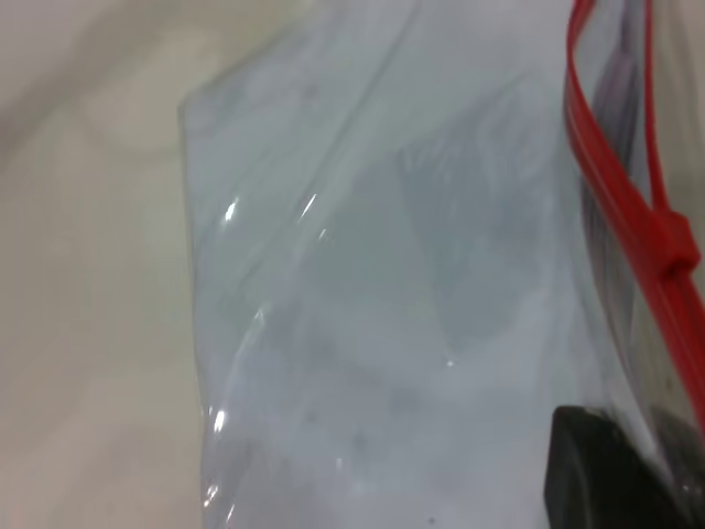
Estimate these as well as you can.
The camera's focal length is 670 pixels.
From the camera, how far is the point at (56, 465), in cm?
About 32.1 cm.
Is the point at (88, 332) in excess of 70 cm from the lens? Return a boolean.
False
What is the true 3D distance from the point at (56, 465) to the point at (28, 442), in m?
Around 0.029 m.
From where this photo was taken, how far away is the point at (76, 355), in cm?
Approximately 34.5 cm.
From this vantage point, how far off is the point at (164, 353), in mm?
About 313 mm from the camera.
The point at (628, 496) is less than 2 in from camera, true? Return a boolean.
False
